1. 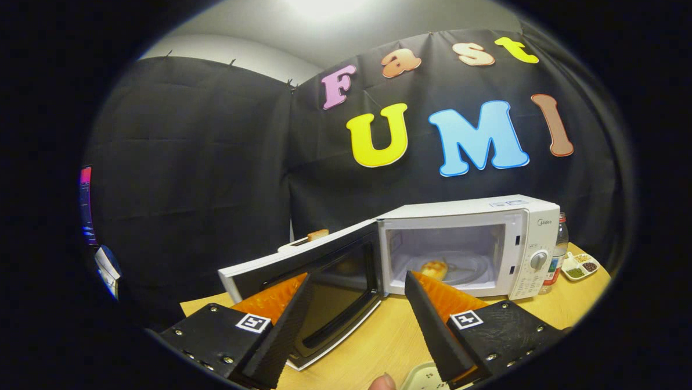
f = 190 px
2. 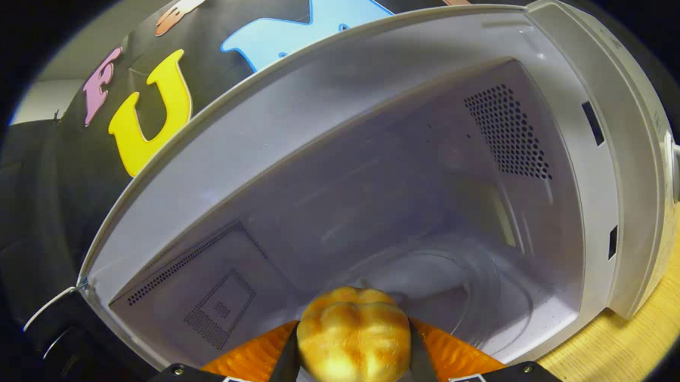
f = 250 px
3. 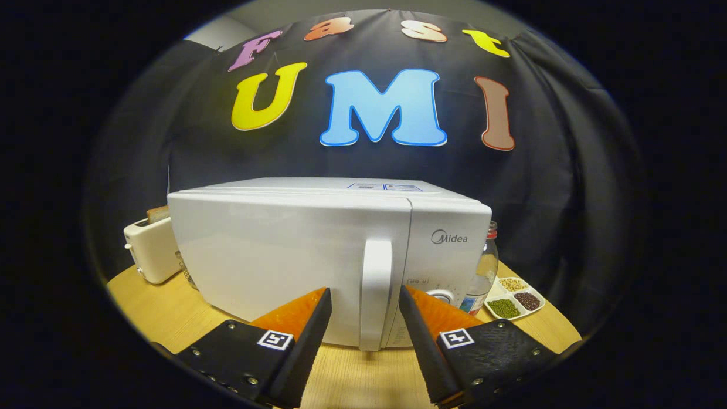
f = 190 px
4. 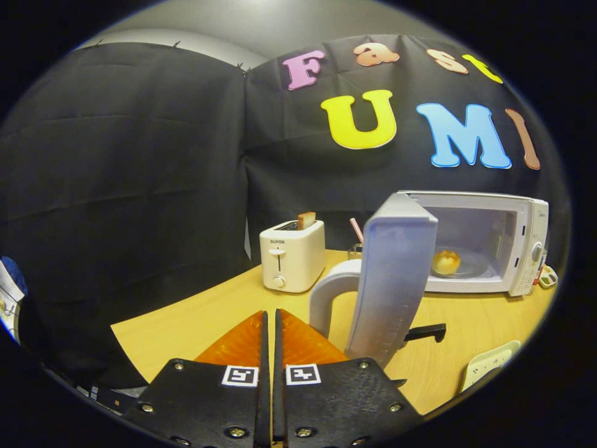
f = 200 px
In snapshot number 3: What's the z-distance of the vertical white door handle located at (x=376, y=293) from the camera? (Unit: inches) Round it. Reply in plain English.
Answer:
The photo places the vertical white door handle located at (x=376, y=293) at a depth of 5 in.
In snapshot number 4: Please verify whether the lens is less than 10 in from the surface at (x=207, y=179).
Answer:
No.
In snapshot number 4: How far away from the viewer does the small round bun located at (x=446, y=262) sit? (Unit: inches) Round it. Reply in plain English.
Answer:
The range from the camera to the small round bun located at (x=446, y=262) is 14 in.
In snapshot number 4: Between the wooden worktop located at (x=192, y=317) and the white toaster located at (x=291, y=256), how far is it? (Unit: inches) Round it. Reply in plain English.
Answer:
Going straight from the white toaster located at (x=291, y=256) to the wooden worktop located at (x=192, y=317) covers 10 in.
